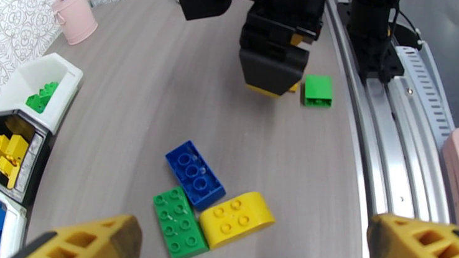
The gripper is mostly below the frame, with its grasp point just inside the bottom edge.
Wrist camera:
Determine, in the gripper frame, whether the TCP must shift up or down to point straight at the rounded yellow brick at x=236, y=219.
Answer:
down
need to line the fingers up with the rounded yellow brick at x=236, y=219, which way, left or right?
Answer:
left
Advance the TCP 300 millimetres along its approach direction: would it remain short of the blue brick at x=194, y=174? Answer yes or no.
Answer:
no
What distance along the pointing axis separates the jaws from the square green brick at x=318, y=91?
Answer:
about 208 millimetres
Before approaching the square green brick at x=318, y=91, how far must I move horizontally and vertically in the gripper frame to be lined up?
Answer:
78 millimetres to the right / 32 millimetres down
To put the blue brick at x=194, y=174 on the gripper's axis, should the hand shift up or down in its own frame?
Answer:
down
